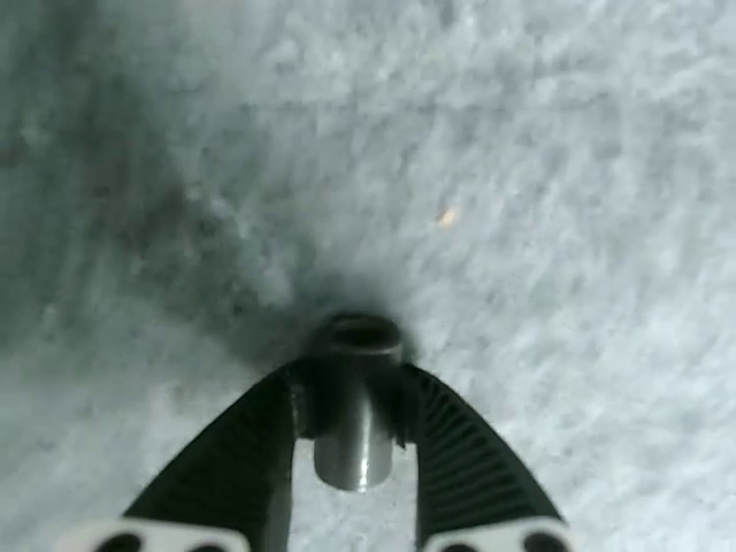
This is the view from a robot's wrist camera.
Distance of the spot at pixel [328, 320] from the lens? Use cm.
11.3 cm.

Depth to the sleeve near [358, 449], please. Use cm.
11.2 cm.

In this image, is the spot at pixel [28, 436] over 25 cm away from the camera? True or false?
False.

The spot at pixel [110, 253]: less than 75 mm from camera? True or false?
False.

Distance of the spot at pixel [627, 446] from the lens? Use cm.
12.2 cm.

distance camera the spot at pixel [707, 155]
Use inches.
3.9 in.

